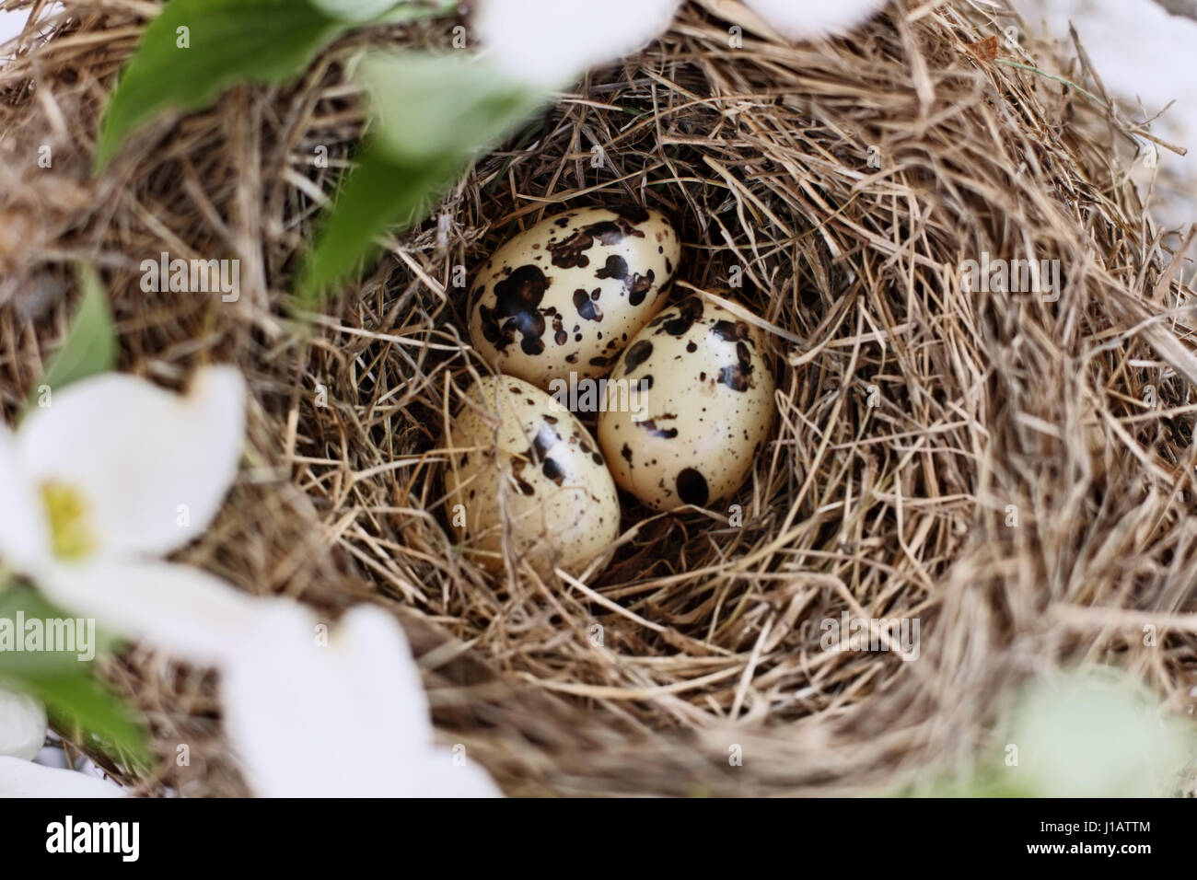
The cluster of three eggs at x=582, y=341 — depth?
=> 209 mm from the camera.
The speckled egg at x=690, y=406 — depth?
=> 200 mm from the camera.
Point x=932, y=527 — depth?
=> 183 mm from the camera.
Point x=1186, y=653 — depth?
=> 175 mm from the camera.
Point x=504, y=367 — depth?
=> 211 mm from the camera.
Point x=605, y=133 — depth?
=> 208 mm from the camera.
